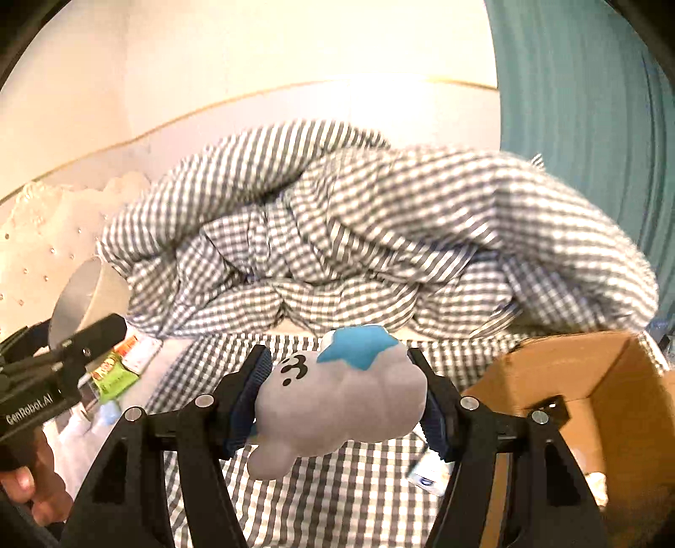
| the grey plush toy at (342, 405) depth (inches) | 2.9 |
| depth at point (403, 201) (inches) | 13.4 |
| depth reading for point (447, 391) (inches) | 3.2 |
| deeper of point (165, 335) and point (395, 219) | point (165, 335) |
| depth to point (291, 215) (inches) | 18.3 |
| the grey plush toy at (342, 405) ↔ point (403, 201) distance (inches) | 12.5 |
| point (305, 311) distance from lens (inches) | 18.0 |
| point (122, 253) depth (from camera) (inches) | 13.8 |
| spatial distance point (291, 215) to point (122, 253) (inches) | 13.1 |
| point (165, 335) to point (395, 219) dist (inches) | 21.1 |
